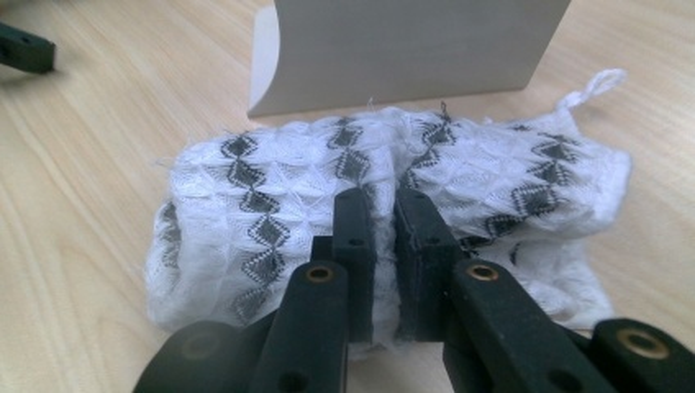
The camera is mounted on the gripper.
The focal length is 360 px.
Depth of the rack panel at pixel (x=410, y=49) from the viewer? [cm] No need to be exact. Somewhere near 15cm.
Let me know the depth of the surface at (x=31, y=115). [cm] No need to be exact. Roughly 19cm from the viewpoint.
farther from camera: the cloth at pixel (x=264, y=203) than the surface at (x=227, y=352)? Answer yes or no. Yes.
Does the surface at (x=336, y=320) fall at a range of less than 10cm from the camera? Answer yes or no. Yes.
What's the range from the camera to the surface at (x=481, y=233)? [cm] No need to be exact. Its depth is about 10cm.
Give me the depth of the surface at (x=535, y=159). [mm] Maybe 112mm.
